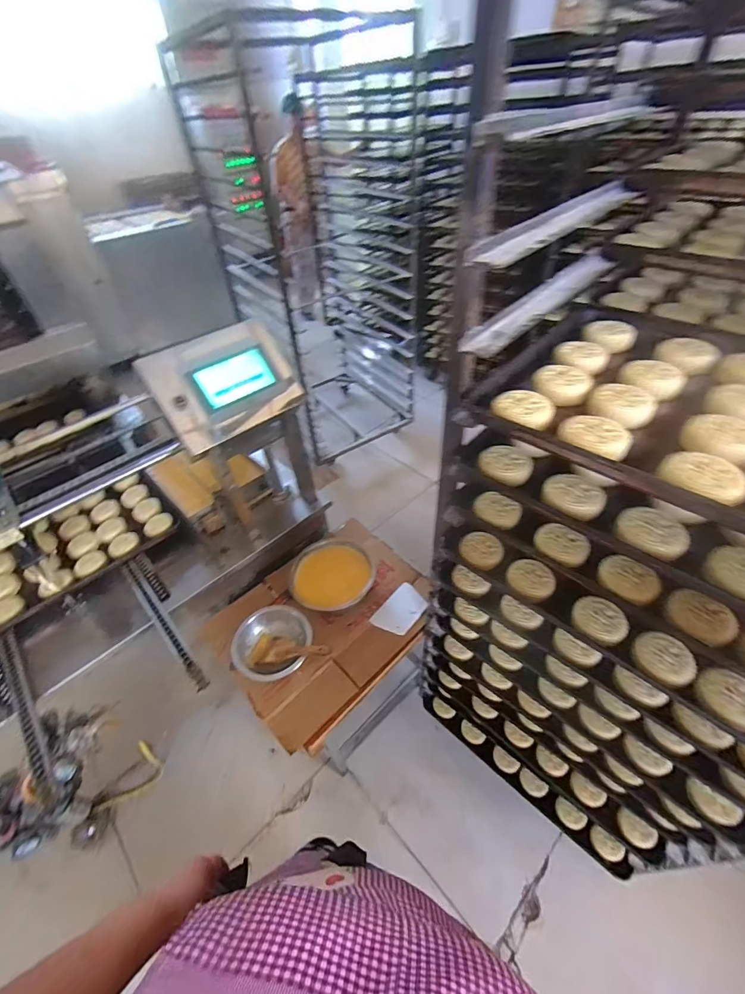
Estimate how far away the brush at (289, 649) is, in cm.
96.6
